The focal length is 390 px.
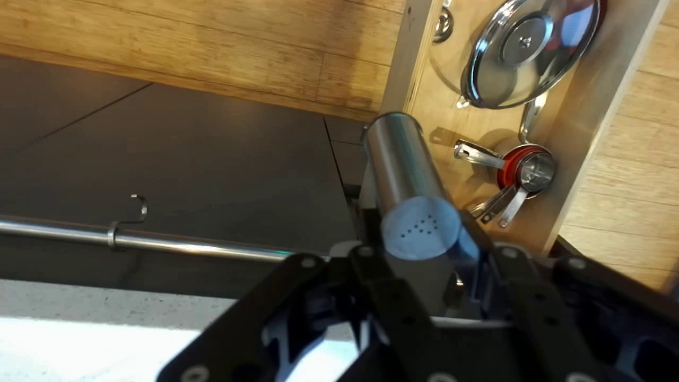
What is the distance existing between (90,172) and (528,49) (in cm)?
55.7

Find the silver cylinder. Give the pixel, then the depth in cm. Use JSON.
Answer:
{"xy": [403, 158], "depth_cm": 16.3}

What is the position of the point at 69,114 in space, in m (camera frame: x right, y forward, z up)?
(-0.446, 0.637, 0.127)

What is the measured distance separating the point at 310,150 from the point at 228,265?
1.379 ft

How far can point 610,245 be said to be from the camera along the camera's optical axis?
59.07 inches

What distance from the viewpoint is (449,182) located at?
59.2 cm

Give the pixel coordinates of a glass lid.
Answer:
[525, 42]

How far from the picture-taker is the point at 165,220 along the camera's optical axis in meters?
0.408

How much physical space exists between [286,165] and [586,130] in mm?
431

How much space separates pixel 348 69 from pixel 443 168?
61.9 centimetres

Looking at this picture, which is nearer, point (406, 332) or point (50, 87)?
point (406, 332)

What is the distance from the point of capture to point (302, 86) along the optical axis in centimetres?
110.4

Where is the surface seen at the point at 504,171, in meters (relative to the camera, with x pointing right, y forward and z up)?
(0.225, 0.541, 0.028)

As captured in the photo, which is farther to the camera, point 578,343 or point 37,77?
point 37,77

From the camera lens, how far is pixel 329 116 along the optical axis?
102.8 centimetres

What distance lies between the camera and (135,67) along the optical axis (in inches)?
40.42

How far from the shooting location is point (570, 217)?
1.417 metres

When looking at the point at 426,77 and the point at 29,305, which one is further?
the point at 426,77

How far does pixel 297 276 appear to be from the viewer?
11.2 centimetres
